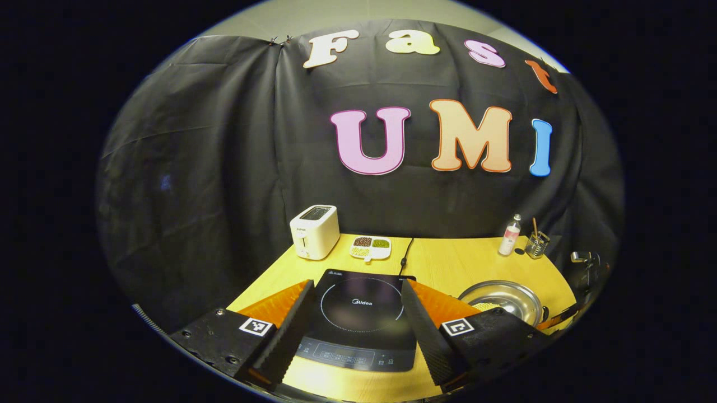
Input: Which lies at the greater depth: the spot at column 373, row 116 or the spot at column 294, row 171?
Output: spot at column 294, row 171
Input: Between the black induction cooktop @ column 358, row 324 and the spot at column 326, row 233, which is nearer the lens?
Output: black induction cooktop @ column 358, row 324
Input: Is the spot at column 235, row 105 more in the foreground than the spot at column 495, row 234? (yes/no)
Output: Yes.
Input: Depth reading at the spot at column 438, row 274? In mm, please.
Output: 490
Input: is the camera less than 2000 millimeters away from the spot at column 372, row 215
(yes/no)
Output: Yes.
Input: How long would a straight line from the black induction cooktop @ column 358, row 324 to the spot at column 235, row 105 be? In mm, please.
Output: 893
